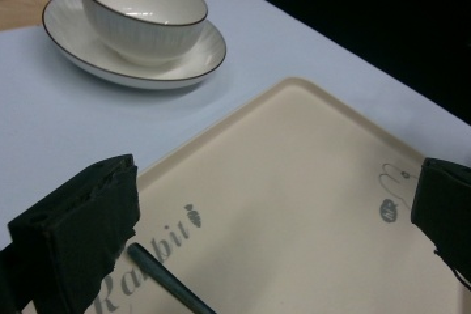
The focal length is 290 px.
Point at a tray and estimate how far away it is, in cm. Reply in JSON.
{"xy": [274, 225], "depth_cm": 22.9}
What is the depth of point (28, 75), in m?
0.254
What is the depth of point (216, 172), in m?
0.245
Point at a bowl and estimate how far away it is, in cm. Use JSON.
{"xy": [149, 29], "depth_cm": 24.1}
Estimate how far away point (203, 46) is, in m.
0.344
